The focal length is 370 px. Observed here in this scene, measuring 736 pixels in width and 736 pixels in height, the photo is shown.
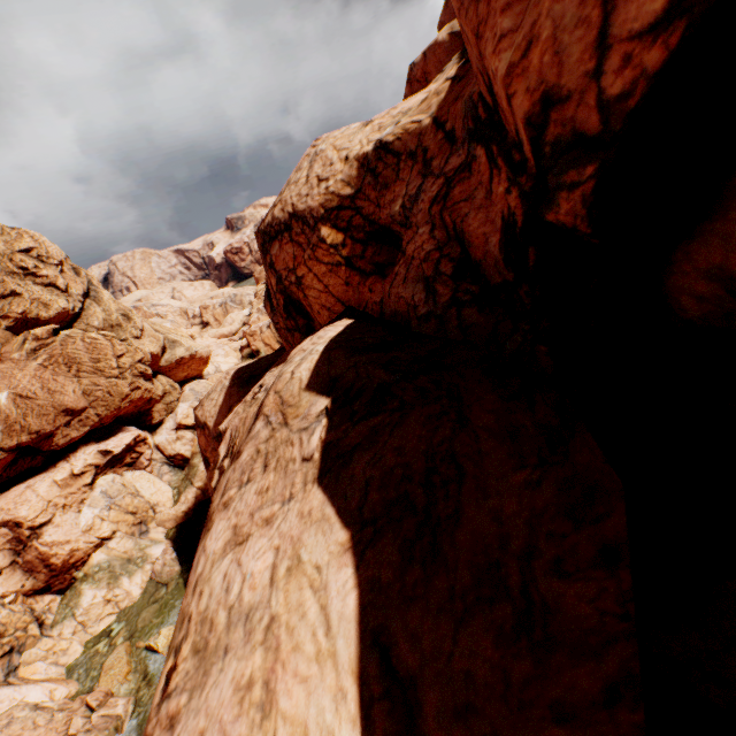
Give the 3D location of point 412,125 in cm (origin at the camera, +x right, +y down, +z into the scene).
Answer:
(128, -703, 1068)

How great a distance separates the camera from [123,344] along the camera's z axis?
123ft

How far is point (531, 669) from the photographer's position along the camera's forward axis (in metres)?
4.20

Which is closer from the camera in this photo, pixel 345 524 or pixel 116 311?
pixel 345 524

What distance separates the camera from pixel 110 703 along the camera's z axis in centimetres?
2120

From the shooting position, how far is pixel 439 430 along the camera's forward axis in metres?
6.42

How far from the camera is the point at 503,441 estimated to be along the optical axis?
5828 millimetres

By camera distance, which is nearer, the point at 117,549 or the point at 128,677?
the point at 128,677

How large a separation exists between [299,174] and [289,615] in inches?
582

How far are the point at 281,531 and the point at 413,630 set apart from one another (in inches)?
122

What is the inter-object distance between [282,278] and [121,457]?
1276 inches

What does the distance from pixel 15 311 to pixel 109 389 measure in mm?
10608

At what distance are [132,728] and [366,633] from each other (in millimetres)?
25661

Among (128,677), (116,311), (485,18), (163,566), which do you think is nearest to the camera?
(485,18)

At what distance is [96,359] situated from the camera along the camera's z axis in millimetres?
34469

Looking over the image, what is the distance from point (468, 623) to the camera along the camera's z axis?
15.2ft

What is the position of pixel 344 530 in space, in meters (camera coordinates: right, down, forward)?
(-0.39, 2.72, 6.16)

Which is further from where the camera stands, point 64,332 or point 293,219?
point 64,332

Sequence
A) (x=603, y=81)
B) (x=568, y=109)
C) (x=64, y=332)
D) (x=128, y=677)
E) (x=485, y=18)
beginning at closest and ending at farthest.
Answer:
(x=603, y=81)
(x=568, y=109)
(x=485, y=18)
(x=128, y=677)
(x=64, y=332)

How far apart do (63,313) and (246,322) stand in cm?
3008

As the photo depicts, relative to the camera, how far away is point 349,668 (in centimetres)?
490

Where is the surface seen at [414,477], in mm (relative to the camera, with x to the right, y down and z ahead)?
(777, 1833, 6141)

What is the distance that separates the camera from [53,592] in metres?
29.4
